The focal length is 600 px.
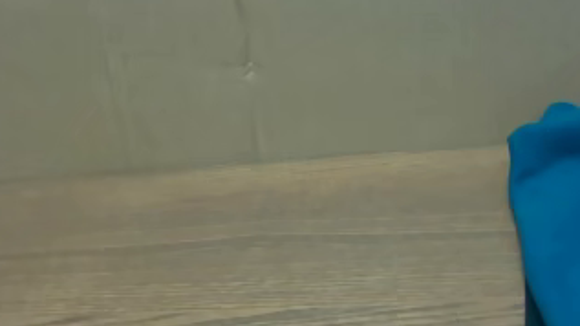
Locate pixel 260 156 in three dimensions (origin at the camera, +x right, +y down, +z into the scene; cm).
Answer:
(-3.2, -0.7, 64.9)

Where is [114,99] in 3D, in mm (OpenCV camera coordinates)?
(-189, -68, 636)

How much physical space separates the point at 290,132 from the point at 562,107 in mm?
267

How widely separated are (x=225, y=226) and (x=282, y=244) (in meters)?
0.066

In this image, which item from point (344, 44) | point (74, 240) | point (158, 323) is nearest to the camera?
point (158, 323)

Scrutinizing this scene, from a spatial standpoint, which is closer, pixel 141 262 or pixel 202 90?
pixel 141 262

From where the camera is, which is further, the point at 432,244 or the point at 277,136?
the point at 277,136

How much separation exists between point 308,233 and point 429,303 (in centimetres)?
13.2

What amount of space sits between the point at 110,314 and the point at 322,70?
31.9cm

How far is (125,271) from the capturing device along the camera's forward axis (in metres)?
0.476

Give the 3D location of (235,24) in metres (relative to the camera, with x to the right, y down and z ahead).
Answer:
(-0.055, -0.138, 0.598)

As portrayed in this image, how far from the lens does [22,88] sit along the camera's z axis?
0.639 meters

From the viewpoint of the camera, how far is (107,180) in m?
0.650

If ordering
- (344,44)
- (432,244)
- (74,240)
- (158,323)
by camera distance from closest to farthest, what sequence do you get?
1. (158,323)
2. (432,244)
3. (74,240)
4. (344,44)

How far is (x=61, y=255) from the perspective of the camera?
513 millimetres

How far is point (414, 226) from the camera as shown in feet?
1.606

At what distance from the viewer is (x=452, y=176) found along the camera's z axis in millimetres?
561

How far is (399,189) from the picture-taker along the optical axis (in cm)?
55.1

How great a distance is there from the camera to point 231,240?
502 mm

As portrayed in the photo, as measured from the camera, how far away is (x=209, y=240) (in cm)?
50.6

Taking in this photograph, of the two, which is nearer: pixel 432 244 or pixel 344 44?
pixel 432 244

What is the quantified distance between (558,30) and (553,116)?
0.098 meters

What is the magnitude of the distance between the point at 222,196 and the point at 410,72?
0.739 feet
